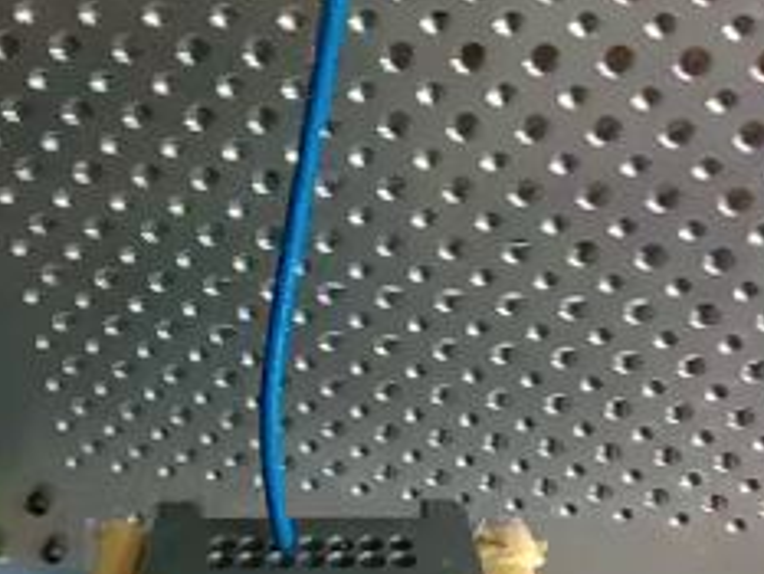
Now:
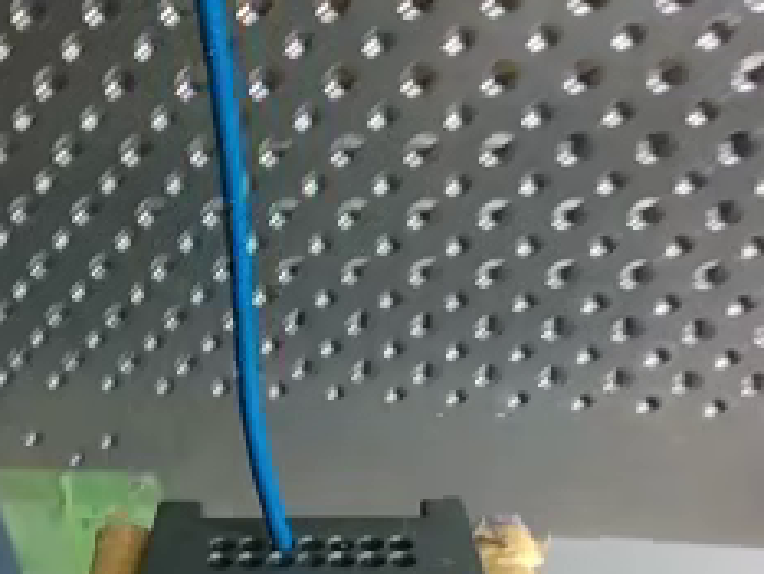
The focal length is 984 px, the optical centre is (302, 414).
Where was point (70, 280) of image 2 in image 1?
[194, 389]
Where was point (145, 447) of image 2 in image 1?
hidden
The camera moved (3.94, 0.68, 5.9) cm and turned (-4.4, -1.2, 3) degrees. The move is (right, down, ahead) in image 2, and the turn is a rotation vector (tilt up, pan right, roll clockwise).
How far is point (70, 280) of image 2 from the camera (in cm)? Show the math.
Same point in image 1: (194, 389)
Lens distortion: small
Without the rotation = (194, 389) rotated by (4.4, 1.2, -3) degrees = (211, 318)
Shift in x = 211 − 70 = 141 px
Pixels from centre = 211 − 302 = -91 px
Depth = (focal length × move right − pixels from centre × move ahead) / shift = (984 × 3.94 − (-91) × 5.9) / 141 = (3876.96 − (-536.9)) / 141 = 4413.86 / 141 = 31.3 cm
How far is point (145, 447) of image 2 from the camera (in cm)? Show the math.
Same point in image 1: hidden, so can't triangulate
Depth by eye ≈ 36.6 cm
